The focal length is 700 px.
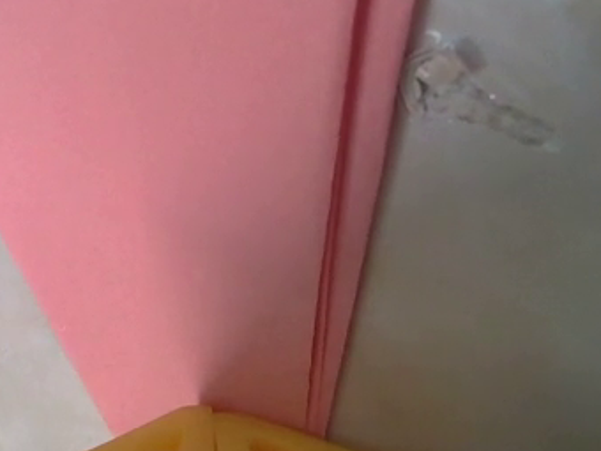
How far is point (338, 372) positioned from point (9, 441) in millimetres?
71

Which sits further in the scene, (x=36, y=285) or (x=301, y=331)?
(x=36, y=285)

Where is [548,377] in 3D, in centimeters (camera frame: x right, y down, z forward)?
(2.3, 1.4, 6.8)

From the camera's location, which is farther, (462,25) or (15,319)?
(15,319)

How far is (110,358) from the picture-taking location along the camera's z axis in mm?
95

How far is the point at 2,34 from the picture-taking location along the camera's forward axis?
8.6 cm

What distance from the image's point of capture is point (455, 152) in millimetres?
65

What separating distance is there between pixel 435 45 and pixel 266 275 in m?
0.030

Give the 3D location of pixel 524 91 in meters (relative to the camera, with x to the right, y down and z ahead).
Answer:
(0.019, -0.011, 0.060)

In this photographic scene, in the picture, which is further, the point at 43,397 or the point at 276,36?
the point at 43,397

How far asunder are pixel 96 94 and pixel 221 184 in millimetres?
20

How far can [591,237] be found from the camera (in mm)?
62

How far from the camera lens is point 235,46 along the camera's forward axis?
0.069 metres

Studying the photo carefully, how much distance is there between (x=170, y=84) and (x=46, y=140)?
23 millimetres

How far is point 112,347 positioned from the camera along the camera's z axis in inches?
3.72

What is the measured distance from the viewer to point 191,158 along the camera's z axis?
0.252ft

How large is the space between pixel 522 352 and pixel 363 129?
2.5 cm

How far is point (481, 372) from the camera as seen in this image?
0.232ft

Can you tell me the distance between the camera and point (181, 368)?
3.49 inches

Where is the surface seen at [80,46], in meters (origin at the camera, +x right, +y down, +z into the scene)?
(-0.026, -0.021, 0.080)
